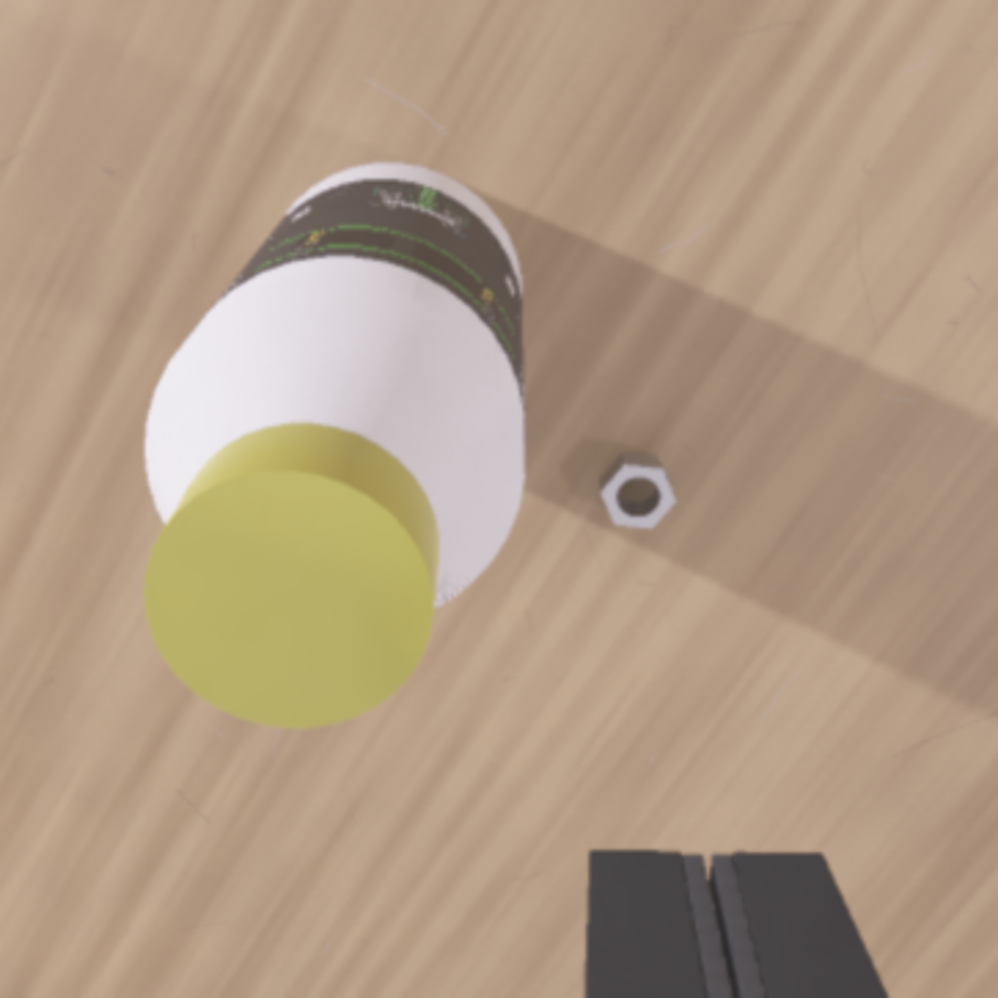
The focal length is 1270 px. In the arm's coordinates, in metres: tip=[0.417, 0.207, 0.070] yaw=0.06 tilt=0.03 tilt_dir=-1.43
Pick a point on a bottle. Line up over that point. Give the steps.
Bottle: pixel (336, 449)
Spot straight below the gripper: (612, 459)
Gap right in the picture ~ -0.038 m
Gap up in the picture ~ 0.048 m
Picture right, in the arm's axes = (cos(yaw), sin(yaw)) = (cos(0.06), sin(0.06)) = (0.998, 0.060)
Picture up, in the arm's axes = (-sin(yaw), cos(yaw)) = (-0.060, 0.998)
Move = gap right * picture right + gap up * picture up = -0.038 * (0.998, 0.060) + 0.048 * (-0.060, 0.998) = (-0.041, 0.046) m
New position = tip + move = (0.417, 0.207) + (-0.041, 0.046) = (0.376, 0.253) m
Distance to move = sqrt((-0.041)**2 + 0.046**2) = 0.062 m
Lined up before the move (within 0.02 m)? 0.062 >= 0.02, so no
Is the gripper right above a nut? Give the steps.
Nut: pixel (647, 507)
Spot straight below the gripper: (612, 459)
Gap right in the picture ~ 0.007 m
Gap up in the picture ~ -0.009 m
Picture right, in the arm's axes = (cos(yaw), sin(yaw)) = (cos(0.06), sin(0.06)) = (0.998, 0.060)
Picture up, in the arm's axes = (-sin(yaw), cos(yaw)) = (-0.060, 0.998)
Move = gap right * picture right + gap up * picture up = 0.007 * (0.998, 0.060) + (-0.009) * (-0.060, 0.998) = (0.008, -0.009) m
New position = tip + move = (0.417, 0.207) + (0.008, -0.009) = (0.425, 0.198) m
Distance to move = sqrt(0.008**2 + (-0.009)**2) = 0.012 m
Lined up (within 0.02 m)? 0.012 < 0.02, so yes
